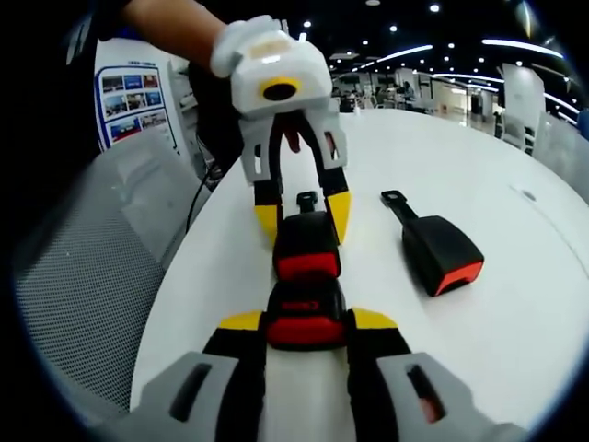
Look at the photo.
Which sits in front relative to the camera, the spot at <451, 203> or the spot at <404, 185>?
the spot at <451, 203>
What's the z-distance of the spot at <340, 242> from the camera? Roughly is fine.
18 cm
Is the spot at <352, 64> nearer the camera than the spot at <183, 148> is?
nope
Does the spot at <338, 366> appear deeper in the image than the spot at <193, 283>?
nope
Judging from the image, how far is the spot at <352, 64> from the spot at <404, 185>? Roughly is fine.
675 cm
